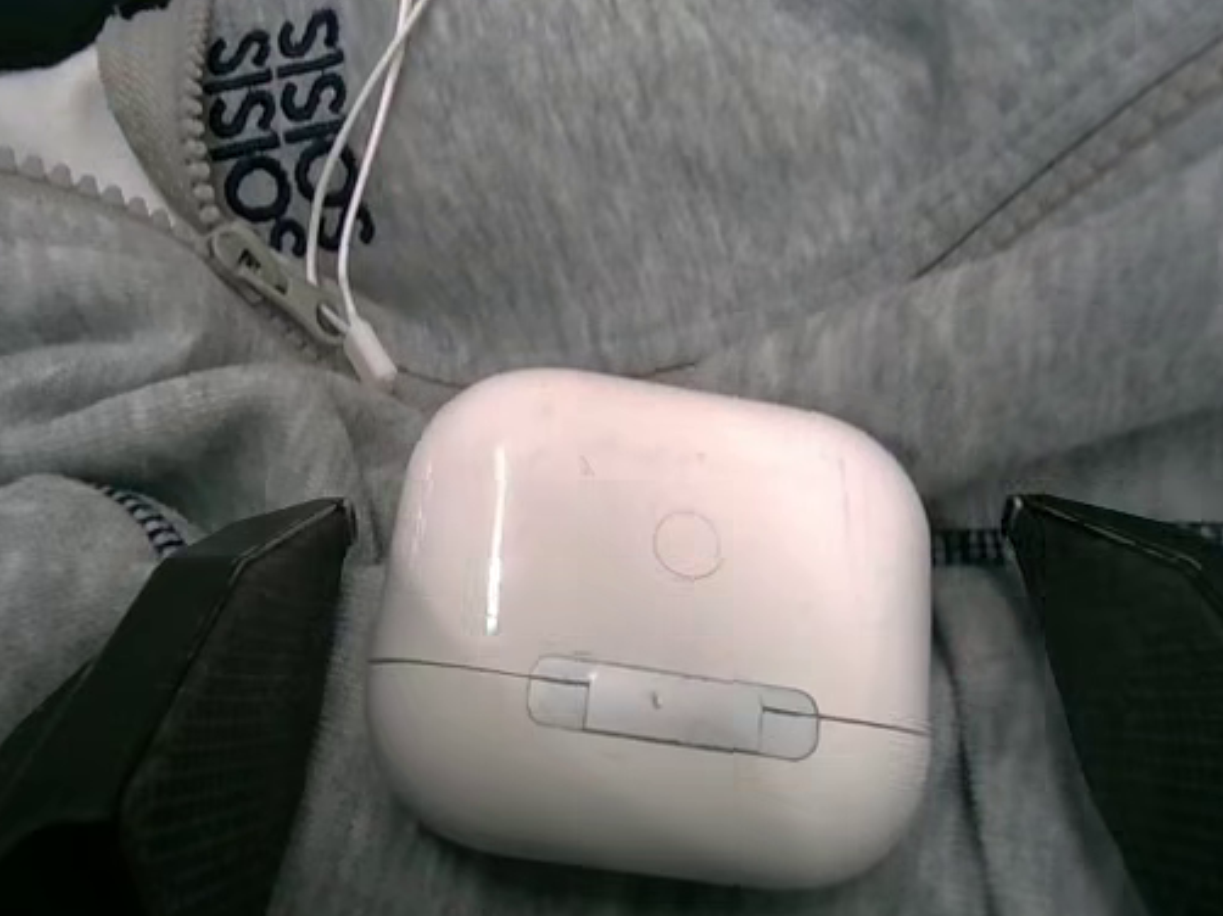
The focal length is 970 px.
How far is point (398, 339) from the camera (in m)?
0.134
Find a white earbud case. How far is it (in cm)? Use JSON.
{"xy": [651, 646], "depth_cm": 8.0}
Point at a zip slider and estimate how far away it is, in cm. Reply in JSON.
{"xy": [239, 252], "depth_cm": 13.2}
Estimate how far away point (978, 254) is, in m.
0.107
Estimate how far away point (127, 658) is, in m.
0.065
